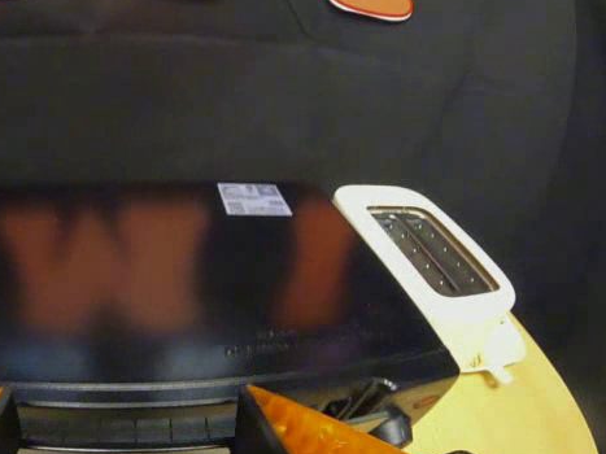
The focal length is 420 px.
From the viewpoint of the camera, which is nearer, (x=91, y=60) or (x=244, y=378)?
(x=244, y=378)

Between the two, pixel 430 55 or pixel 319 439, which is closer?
pixel 319 439

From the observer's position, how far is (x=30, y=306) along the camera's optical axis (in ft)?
0.52

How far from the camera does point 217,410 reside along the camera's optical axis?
147 millimetres

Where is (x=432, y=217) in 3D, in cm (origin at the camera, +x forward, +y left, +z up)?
(40.9, -13.1, 1.0)

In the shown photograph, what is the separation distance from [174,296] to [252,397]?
73 mm

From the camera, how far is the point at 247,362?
0.538 ft

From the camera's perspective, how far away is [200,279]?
205mm

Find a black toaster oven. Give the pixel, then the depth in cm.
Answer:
[123, 288], 18.5 cm

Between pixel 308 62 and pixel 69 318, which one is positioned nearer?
pixel 69 318

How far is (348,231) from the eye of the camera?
283 millimetres

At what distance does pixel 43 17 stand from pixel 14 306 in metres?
0.47

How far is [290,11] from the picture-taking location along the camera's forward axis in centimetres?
52.1

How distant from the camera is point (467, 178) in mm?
782

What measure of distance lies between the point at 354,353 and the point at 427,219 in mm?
254

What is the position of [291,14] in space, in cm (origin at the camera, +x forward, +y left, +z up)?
(52.4, -1.3, 32.7)

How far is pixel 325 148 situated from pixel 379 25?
239 mm

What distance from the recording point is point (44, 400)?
12.0 cm

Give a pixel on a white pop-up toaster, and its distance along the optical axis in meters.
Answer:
(439,269), 0.333 meters
